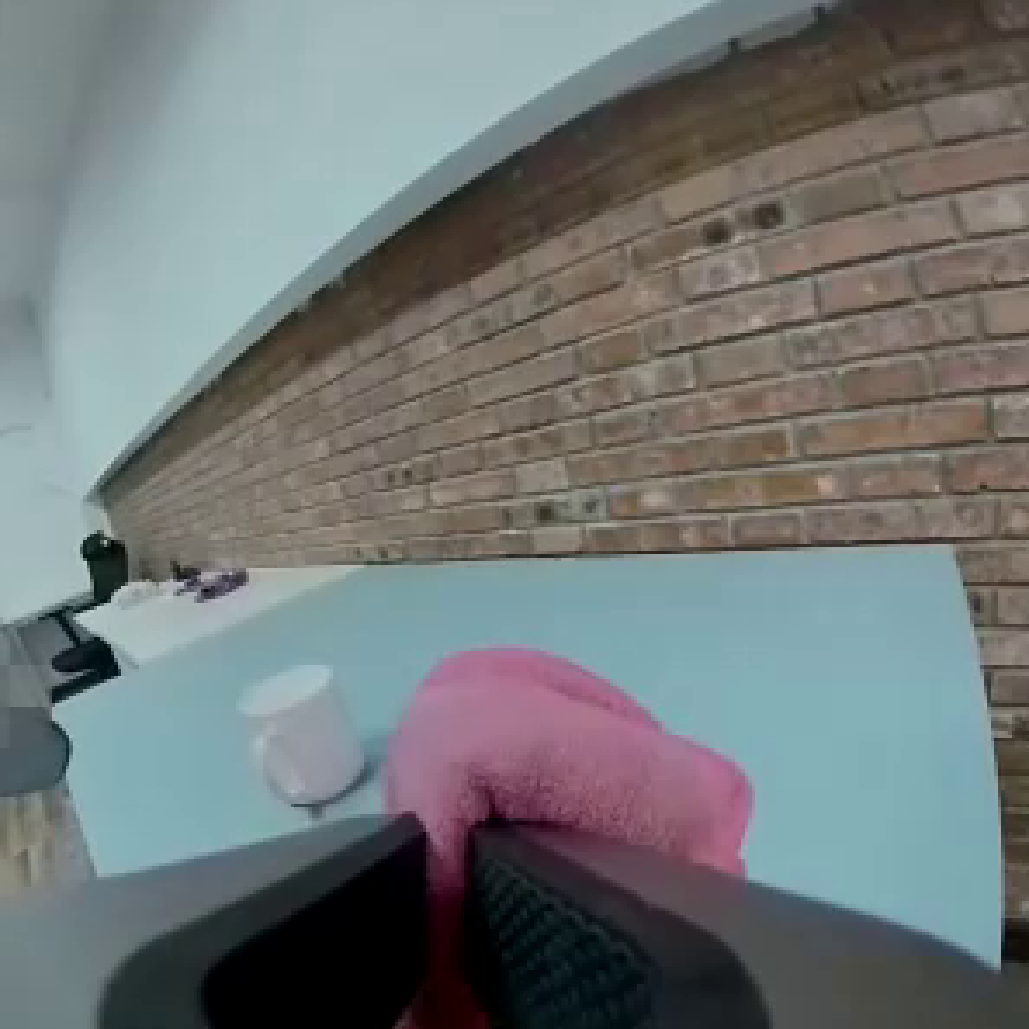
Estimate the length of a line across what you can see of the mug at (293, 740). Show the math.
Real span ≈ 8.1 cm
Opposite edges: (253, 756), (350, 720)
Span in pixels = √((350 − 253)² + (756 − 720)²) = 103 px
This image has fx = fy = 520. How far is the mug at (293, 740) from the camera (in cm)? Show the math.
Distance = focal length × real span ÷ span in pixels = 520 × 8.1 ÷ 103 = 40.9 cm
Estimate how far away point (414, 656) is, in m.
0.66
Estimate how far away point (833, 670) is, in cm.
36.7
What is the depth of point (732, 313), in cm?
59.7
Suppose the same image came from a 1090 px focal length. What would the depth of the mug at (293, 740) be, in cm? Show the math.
Distance = focal length × real span ÷ span in pixels = 1090 × 8.1 ÷ 103 = 85.7 cm
